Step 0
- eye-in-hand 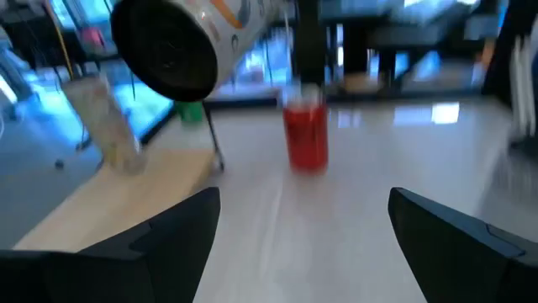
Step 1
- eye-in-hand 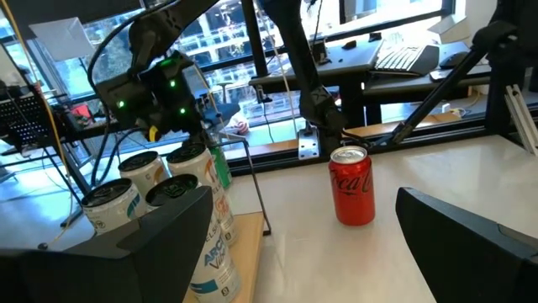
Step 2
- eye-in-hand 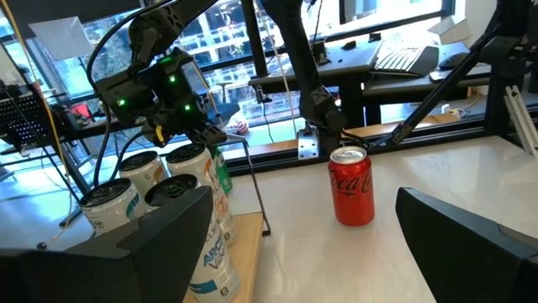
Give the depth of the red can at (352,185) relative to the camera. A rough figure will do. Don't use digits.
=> Forty-one centimetres.
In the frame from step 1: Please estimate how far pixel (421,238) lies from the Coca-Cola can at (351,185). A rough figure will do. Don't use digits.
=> Thirty-three centimetres.
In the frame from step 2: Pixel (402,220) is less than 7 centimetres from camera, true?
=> No.
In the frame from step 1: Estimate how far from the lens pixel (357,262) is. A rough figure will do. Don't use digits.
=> Thirty-nine centimetres.
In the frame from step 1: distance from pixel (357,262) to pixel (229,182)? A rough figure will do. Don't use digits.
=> Thirty-six centimetres.
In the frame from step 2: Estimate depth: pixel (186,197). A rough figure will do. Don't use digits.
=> Nine centimetres.
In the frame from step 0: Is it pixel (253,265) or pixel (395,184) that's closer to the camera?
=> Pixel (253,265).
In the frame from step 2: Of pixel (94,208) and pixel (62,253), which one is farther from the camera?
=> Pixel (94,208).
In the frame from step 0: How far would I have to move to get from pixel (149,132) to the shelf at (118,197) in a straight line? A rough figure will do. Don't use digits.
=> Twenty-seven centimetres.
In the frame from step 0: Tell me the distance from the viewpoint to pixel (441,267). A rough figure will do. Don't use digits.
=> Seven centimetres.
